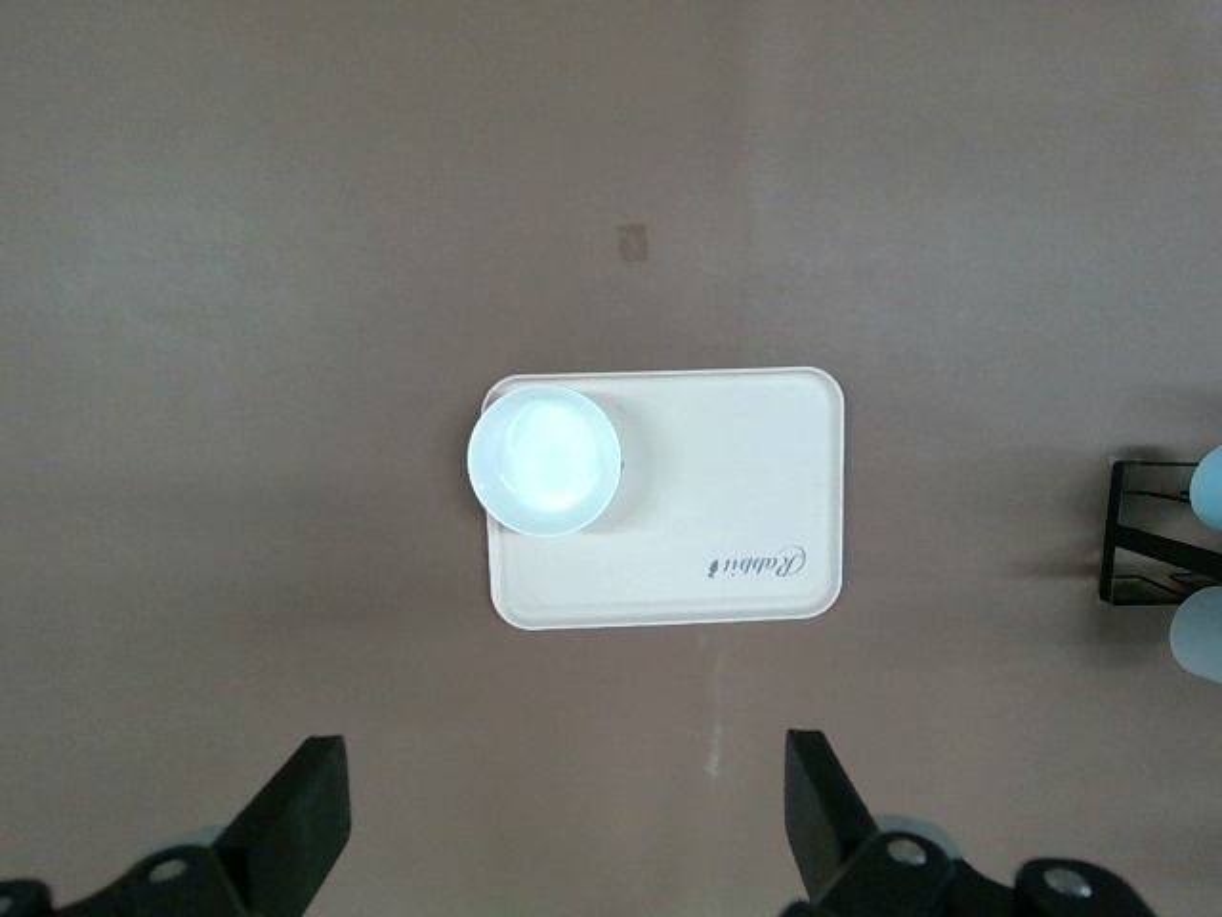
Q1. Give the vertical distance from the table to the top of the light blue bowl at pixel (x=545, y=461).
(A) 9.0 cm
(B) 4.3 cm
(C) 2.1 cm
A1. B

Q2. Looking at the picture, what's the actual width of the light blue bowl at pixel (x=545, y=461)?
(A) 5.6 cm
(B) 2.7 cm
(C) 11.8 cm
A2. C

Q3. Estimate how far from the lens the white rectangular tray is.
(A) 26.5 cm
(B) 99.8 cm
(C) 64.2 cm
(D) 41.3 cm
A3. C

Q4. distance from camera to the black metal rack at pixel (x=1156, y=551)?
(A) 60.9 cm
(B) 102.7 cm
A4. A

